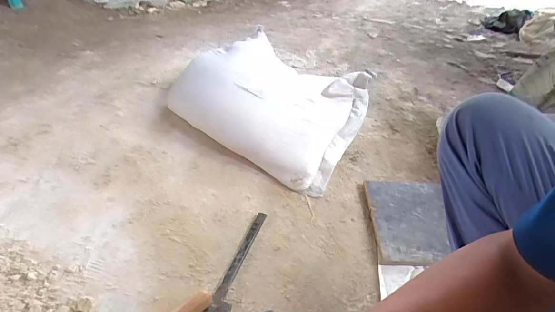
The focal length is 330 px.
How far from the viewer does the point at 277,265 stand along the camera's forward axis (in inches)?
27.67

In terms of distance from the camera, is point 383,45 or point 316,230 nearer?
point 316,230

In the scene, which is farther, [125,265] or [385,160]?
[385,160]

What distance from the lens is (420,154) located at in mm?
1039

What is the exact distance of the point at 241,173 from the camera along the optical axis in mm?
930

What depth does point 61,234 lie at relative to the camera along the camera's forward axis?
0.776m

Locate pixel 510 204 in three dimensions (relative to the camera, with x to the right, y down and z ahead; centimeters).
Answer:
(30.8, 6.4, 43.5)

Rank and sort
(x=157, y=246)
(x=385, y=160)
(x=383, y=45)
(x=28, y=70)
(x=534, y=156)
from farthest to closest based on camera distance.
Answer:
(x=383, y=45) > (x=28, y=70) > (x=385, y=160) > (x=157, y=246) > (x=534, y=156)

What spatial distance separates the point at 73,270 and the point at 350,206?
65.0 cm

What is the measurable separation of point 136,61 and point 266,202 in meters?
0.999

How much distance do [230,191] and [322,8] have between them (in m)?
2.063

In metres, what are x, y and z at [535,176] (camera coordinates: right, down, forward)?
(0.331, 0.026, 0.423)

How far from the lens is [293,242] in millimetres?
751

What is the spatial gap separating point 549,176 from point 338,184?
20.80 inches

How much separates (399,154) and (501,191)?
595 mm

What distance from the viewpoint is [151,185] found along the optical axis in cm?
88.8

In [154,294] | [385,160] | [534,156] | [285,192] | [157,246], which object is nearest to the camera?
[534,156]

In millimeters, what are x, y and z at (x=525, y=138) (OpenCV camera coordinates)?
(327, -24, 434)

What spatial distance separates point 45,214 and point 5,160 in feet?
1.065

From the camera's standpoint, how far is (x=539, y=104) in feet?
3.141

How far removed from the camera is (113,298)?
25.62 inches

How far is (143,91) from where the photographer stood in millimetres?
1253

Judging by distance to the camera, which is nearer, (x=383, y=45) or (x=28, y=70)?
(x=28, y=70)
